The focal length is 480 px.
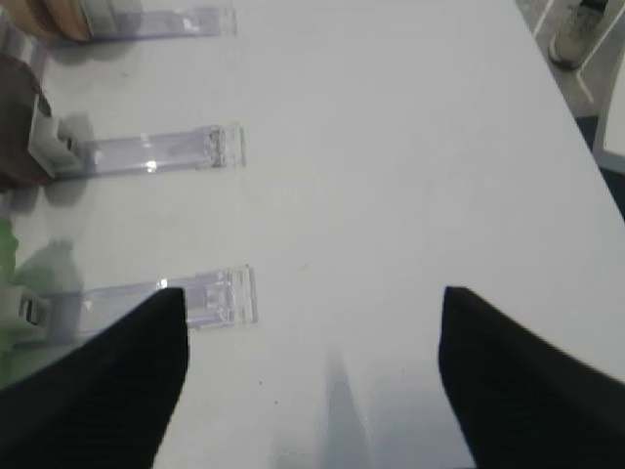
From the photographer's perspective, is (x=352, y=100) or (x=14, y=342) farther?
(x=352, y=100)

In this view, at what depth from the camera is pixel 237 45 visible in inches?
16.88

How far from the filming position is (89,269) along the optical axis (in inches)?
12.66

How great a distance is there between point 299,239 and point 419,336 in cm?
10.3

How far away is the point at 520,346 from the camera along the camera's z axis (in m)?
0.09

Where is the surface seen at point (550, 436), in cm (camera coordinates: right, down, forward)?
(3.5, 3.2, 7.1)

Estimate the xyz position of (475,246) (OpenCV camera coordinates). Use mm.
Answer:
(112, 19, 334)

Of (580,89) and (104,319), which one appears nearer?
(104,319)

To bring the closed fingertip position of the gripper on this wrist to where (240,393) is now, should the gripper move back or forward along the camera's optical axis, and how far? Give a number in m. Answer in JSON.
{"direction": "forward", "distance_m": 0.162}

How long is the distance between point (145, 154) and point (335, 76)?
0.17m

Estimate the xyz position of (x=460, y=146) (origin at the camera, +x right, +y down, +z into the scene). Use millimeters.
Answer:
(114, -58, 376)

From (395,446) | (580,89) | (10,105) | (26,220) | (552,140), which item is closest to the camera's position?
(395,446)

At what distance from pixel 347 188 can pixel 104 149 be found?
0.19 meters

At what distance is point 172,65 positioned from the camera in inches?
16.35

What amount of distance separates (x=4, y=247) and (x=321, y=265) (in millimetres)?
195

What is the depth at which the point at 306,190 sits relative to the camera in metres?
0.35

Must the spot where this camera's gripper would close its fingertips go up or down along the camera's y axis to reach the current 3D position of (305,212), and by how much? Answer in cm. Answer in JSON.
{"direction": "up", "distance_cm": 3.0}

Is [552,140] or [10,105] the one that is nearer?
[10,105]

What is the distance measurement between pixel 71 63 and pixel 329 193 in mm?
256

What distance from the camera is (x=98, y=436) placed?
74mm

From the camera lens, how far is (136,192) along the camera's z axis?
0.35 m

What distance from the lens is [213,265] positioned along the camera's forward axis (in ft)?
1.06

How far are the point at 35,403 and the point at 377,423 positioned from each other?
24.1 cm

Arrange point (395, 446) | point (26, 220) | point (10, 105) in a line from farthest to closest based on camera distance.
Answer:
point (26, 220)
point (10, 105)
point (395, 446)

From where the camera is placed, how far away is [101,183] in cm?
35.5

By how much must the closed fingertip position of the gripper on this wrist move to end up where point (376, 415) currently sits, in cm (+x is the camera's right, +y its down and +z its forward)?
(3.6, 8.9, 15.8)

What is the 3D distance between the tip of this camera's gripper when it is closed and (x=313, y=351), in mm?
184
